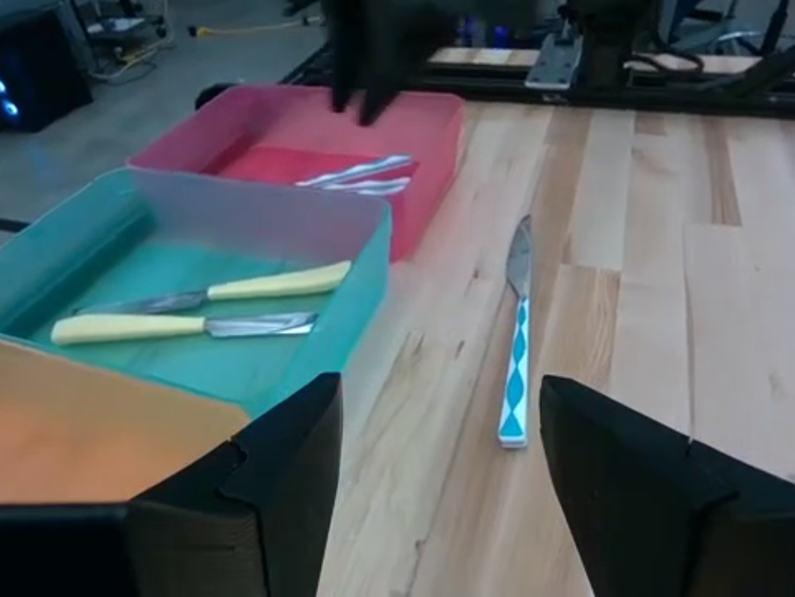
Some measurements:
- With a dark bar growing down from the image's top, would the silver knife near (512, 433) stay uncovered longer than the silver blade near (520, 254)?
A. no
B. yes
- B. yes
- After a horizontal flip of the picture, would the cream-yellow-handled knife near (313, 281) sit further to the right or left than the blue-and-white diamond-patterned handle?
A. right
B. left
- A. right
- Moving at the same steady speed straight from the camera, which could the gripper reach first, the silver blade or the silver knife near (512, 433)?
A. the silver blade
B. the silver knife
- B. the silver knife
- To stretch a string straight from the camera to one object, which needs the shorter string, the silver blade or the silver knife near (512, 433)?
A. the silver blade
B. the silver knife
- B. the silver knife
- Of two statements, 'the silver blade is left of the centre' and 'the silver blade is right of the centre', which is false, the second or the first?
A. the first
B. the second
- A. the first
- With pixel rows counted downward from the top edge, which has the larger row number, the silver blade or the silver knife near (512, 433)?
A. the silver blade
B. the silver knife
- B. the silver knife
